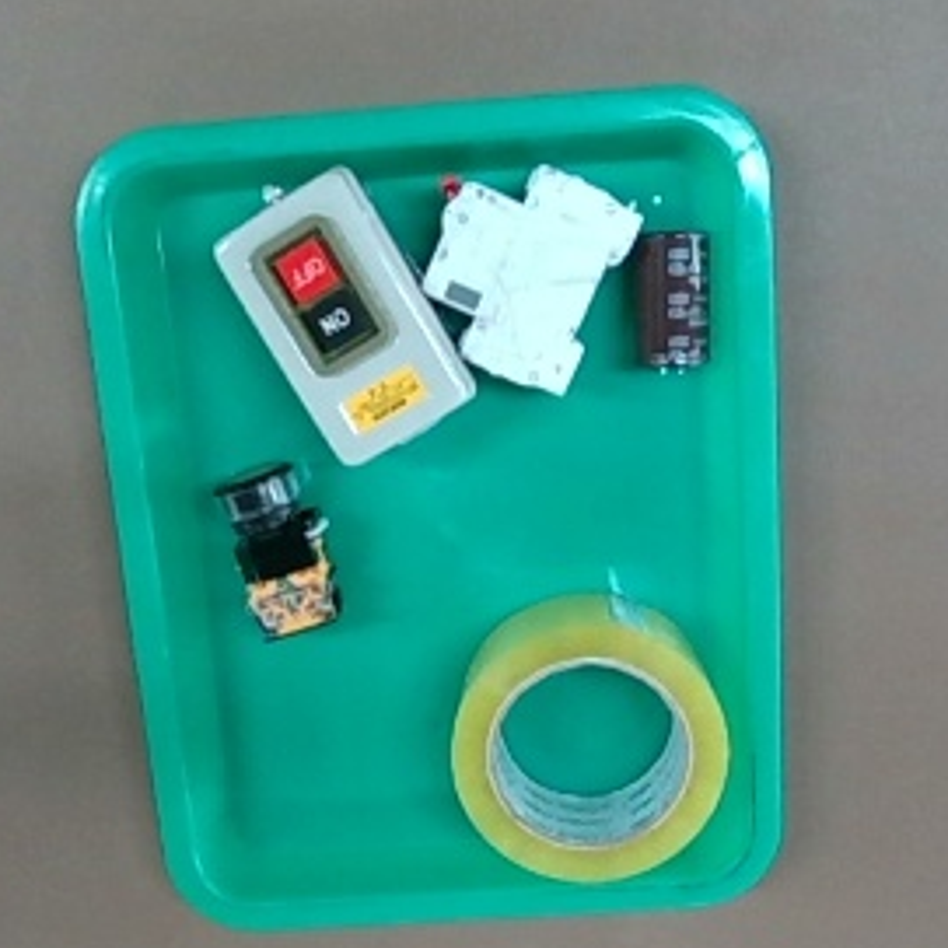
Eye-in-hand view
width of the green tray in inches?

10.4

